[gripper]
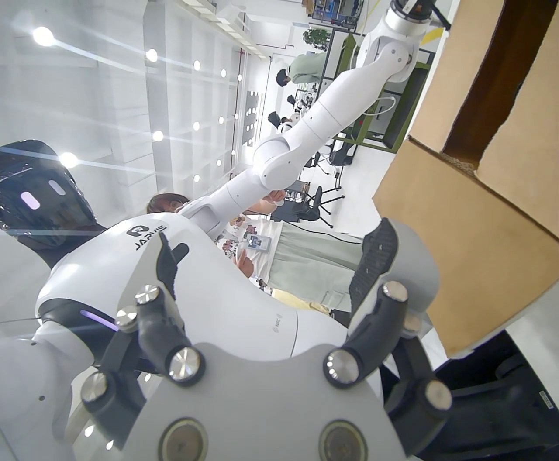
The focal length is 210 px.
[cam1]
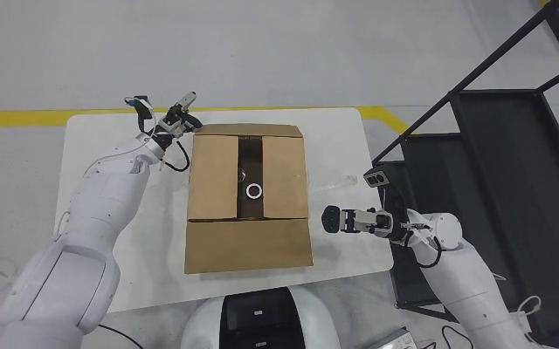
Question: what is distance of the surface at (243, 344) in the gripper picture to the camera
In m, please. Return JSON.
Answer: {"estimate_m": 0.34}

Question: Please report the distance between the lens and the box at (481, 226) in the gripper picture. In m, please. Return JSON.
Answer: {"estimate_m": 0.17}

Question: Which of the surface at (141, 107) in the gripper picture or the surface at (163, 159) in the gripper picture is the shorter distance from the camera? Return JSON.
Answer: {"estimate": "surface at (141, 107) in the gripper picture"}

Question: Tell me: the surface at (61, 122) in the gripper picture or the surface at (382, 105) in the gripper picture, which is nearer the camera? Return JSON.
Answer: {"estimate": "surface at (382, 105) in the gripper picture"}

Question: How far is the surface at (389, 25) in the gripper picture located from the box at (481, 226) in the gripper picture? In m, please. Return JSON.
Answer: {"estimate_m": 0.37}

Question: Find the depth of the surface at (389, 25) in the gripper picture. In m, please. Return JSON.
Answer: {"estimate_m": 0.32}

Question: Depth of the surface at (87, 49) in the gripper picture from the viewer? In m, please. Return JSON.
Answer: {"estimate_m": 2.88}

